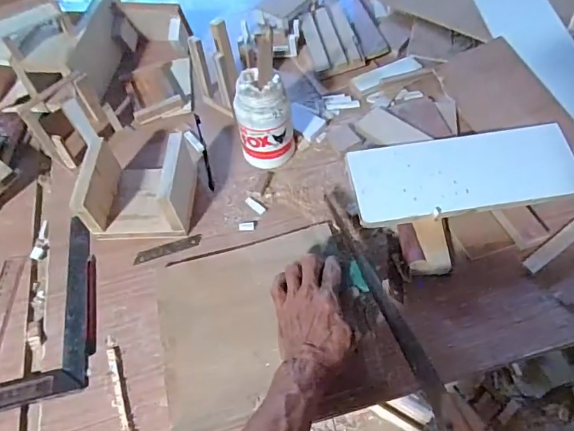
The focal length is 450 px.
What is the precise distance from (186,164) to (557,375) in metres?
1.132

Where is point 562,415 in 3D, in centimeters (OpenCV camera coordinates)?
(70.2, 50.8, 114.7)

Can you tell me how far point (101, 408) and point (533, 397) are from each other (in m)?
1.104

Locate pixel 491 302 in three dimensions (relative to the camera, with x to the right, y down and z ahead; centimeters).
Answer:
(24.7, 10.5, 54.5)

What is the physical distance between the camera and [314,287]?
496 millimetres

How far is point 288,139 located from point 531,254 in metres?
0.356

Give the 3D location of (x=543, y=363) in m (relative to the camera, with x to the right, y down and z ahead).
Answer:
(0.680, 0.393, 1.196)

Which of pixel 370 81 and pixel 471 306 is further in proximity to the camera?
pixel 370 81

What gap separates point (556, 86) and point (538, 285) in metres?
0.330

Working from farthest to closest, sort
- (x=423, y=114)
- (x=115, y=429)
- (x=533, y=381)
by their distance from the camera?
(x=533, y=381)
(x=423, y=114)
(x=115, y=429)

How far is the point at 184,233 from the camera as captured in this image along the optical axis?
624 mm

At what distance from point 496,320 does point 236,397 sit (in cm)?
31.4

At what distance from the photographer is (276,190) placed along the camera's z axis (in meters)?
0.655

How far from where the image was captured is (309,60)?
0.812 m

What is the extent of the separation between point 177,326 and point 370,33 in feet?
2.011

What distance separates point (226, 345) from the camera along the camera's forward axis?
516 mm

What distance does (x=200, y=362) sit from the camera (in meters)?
0.508

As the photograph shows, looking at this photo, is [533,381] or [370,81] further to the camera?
[533,381]

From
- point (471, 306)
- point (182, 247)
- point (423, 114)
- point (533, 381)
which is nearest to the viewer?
point (471, 306)

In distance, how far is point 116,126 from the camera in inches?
28.92

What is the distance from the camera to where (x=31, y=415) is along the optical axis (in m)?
0.504

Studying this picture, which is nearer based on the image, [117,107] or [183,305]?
[183,305]

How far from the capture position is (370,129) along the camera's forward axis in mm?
691
